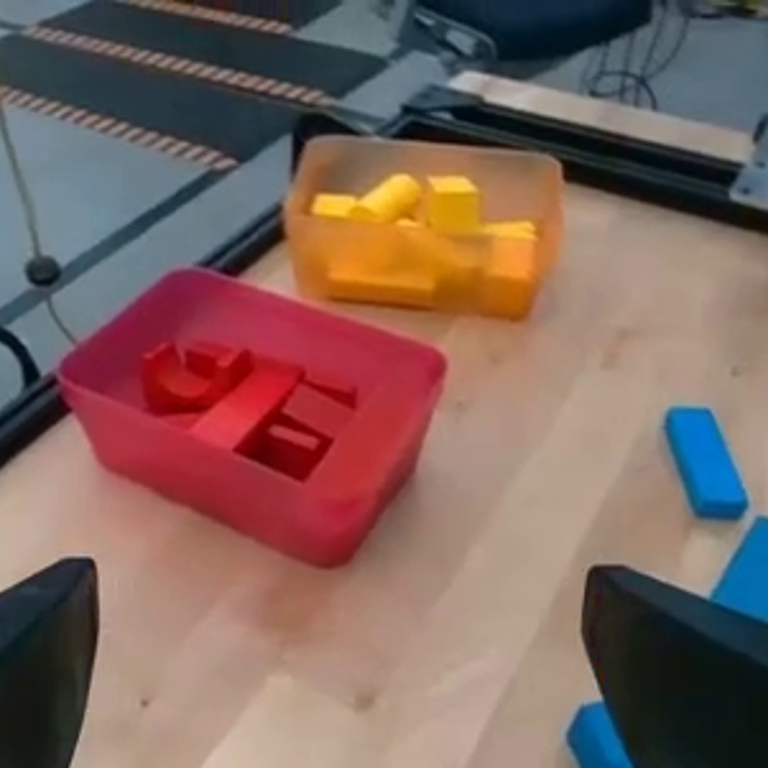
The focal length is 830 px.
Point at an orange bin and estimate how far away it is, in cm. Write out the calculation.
Location: (414, 266)
Endpoints: (287, 210), (559, 239)
Apparent span = √((559 - 287)² + (239 - 210)²) = 274 px
Physical span ≈ 19.0 cm
Distance from the camera = focal length · physical span / apparent span = 830 · 19.0 / 274 = 57.6 cm
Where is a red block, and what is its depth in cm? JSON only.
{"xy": [243, 412], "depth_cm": 45.6}
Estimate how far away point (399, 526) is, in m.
0.45
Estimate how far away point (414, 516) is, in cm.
45.3
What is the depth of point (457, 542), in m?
0.44
